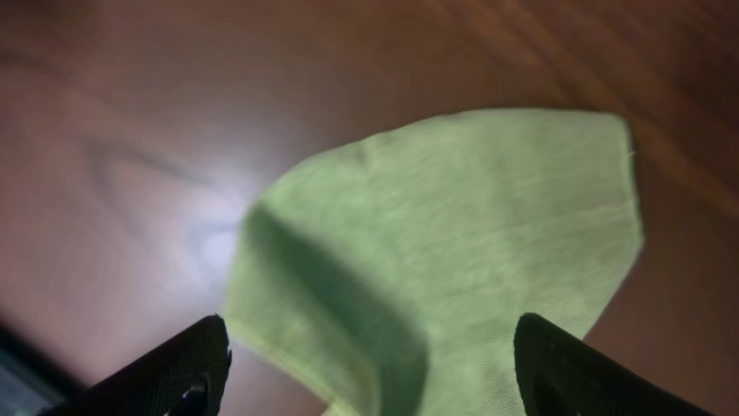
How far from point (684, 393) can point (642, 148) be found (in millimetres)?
167

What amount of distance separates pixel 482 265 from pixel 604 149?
106mm

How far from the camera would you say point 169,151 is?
0.881 feet

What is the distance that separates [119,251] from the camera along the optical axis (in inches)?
11.14

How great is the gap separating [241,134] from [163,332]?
0.17 metres

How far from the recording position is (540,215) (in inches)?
9.63

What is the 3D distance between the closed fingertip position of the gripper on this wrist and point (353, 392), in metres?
0.20

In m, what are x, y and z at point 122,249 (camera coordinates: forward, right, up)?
(0.282, -0.185, -0.032)

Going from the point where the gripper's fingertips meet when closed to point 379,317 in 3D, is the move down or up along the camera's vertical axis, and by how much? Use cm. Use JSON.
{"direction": "down", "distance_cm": 4.4}

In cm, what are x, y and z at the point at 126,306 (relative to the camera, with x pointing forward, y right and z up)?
(28.8, -18.6, -7.8)

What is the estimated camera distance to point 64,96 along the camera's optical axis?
0.895 feet

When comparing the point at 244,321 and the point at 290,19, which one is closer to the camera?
the point at 290,19

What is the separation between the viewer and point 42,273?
0.961 ft

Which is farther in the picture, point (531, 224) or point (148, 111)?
point (148, 111)

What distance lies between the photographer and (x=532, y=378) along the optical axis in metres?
0.09

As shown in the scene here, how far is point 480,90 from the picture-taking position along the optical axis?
0.24m

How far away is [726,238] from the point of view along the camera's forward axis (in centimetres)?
23.4

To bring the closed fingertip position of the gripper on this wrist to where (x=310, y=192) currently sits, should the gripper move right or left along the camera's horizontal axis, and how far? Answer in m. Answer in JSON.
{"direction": "left", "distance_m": 0.038}

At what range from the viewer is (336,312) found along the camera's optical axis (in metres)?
0.27

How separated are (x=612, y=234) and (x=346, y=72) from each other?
203mm

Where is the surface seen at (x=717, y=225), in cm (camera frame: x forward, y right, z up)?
(23.4, 22.1, -1.2)

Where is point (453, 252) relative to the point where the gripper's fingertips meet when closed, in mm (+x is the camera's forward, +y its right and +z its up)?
(159, 59, 4)

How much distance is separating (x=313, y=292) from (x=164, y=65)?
19.2 centimetres

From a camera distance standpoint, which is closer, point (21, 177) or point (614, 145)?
point (614, 145)

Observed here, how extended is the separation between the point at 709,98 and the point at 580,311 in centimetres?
15.2
